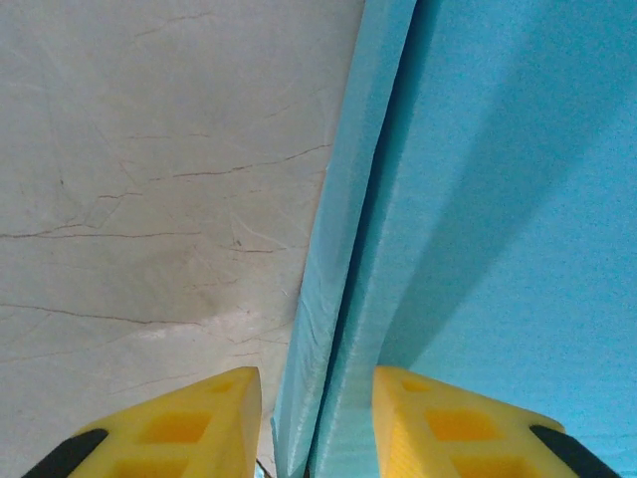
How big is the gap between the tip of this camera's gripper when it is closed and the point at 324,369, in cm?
1.9

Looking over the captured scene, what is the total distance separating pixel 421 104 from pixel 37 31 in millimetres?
88

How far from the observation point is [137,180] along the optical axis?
9.2 cm

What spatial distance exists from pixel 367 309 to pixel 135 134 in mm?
76

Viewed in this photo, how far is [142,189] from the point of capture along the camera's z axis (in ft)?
0.307

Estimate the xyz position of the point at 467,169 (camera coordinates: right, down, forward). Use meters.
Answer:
(0.045, -0.020, 0.112)

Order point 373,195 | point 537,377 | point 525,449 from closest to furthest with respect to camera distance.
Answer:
point 525,449
point 373,195
point 537,377

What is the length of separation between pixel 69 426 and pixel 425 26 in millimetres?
144

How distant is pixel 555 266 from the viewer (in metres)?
0.133

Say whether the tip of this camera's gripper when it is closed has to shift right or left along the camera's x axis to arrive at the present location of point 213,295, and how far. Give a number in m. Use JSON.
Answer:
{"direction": "left", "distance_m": 0.028}

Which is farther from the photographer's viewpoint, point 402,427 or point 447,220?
point 447,220

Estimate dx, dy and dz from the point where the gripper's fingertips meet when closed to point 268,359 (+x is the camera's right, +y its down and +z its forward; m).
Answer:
(-0.015, 0.002, 0.027)

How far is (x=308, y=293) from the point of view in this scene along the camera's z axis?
0.366 ft

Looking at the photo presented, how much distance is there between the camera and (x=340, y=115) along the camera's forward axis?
10.1cm

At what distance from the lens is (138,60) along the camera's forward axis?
0.277 ft

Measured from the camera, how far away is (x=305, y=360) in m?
0.111

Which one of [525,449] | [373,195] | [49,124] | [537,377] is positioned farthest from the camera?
[537,377]

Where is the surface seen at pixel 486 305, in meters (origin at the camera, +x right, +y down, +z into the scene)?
(0.058, 0.022, 0.130)

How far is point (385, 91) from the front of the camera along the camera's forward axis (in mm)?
99

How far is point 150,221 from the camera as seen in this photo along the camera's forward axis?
3.80 inches

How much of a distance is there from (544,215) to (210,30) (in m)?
0.112

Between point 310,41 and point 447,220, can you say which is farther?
point 447,220

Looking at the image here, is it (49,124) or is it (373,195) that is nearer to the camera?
(49,124)

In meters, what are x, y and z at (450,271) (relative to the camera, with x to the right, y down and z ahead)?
(0.043, 0.010, 0.122)

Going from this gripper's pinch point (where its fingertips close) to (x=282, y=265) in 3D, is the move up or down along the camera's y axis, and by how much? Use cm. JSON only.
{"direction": "up", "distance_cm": 2.8}

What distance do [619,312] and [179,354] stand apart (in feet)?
0.522
